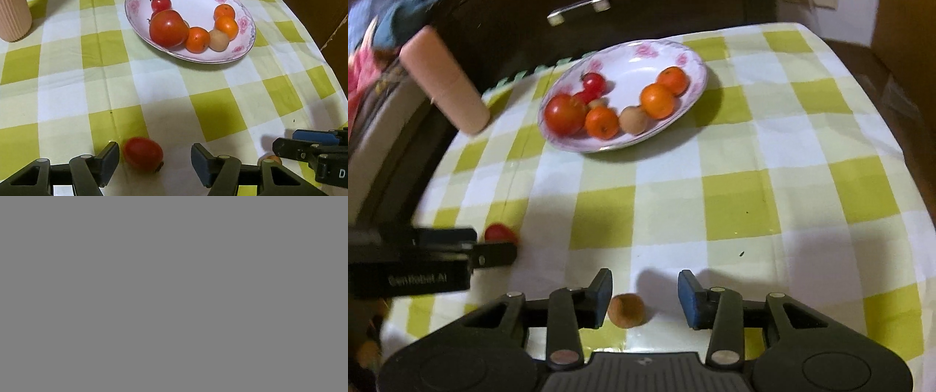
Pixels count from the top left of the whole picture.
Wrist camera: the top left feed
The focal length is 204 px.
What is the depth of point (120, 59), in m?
0.237
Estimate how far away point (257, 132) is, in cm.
21.6
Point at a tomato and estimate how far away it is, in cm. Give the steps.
Location: (142, 157)
Opposite edges: (142, 137), (142, 172)
Apparent span = 172 - 137 = 35 px
True span ~ 3.1 cm
Distance from the camera = focal length * true span / apparent span = 204 * 3.1 / 35 = 18.1 cm
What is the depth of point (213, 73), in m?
0.246
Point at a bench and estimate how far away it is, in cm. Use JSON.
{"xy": [61, 91], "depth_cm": 20.6}
